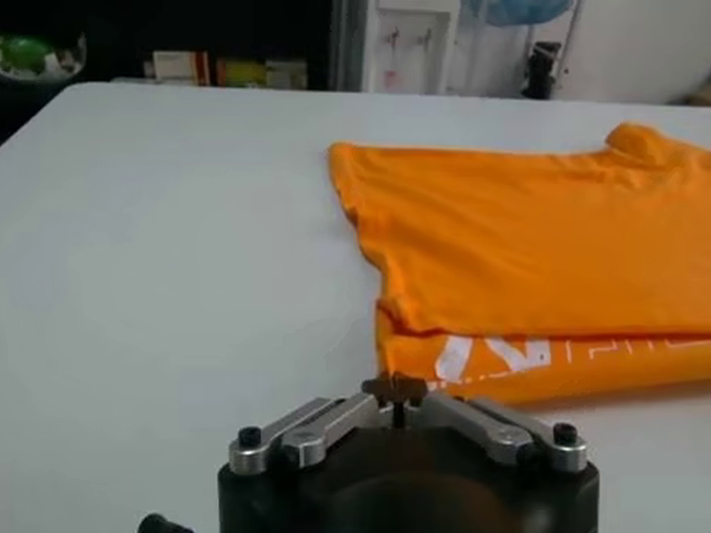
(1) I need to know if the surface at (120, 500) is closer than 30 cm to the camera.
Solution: yes
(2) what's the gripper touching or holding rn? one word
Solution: fabric
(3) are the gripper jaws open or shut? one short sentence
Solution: The gripper jaws are shut, with the tips together.
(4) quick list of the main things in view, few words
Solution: orange cloth, white table, gripper, background clutter
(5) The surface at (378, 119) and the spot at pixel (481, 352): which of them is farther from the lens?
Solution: the surface at (378, 119)
